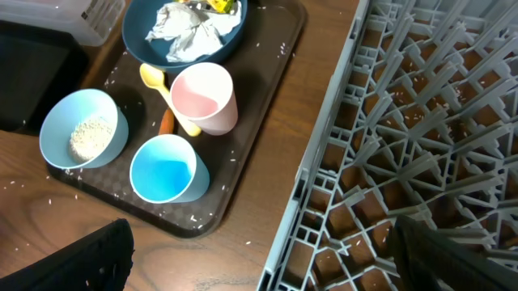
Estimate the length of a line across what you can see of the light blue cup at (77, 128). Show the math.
Real size ~ 12.0 cm
Edge pixels: (41, 128), (127, 128)
Size in the image = 127 - 41 = 86 px
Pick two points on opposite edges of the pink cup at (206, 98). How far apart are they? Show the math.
Real size ~ 7.6 cm
Edge pixels: (172, 105), (233, 94)
Size in the image = sqrt((233 - 172)**2 + (105 - 94)**2) = 62 px
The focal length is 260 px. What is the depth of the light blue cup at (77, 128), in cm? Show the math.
Distance from the camera = focal length * real size / size in the image = 260 * 12.0 / 86 = 36.3 cm
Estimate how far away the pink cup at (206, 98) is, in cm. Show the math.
Distance from the camera = focal length * real size / size in the image = 260 * 7.6 / 62 = 31.9 cm
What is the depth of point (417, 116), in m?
0.343
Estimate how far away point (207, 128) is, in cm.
33.7
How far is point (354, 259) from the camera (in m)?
0.301
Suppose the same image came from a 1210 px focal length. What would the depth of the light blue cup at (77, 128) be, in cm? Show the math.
Distance from the camera = focal length * real size / size in the image = 1210 * 12.0 / 86 = 168.8 cm
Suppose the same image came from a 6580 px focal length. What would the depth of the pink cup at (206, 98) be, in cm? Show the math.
Distance from the camera = focal length * real size / size in the image = 6580 * 7.6 / 62 = 806.6 cm
